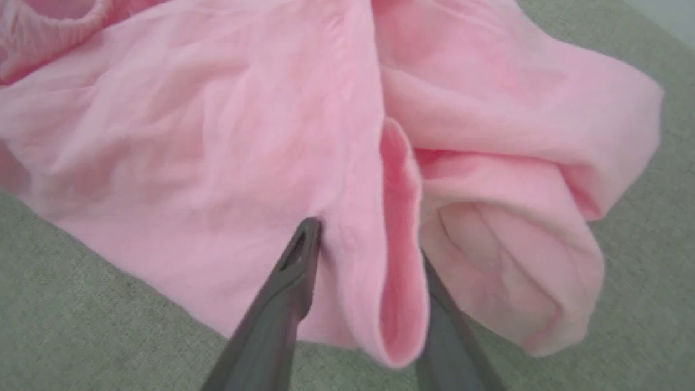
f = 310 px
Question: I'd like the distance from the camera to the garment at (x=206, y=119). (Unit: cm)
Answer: Depth: 13 centimetres.

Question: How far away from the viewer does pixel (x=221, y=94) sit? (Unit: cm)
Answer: It's 13 centimetres away.

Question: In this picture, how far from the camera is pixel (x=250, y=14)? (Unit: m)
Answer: I'd estimate 0.13 metres.

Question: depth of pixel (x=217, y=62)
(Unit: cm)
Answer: Estimated at 13 centimetres.

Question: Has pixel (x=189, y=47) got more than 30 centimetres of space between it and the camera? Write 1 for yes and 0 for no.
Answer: 0

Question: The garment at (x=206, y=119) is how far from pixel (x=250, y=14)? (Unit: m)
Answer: Around 0.05 metres.

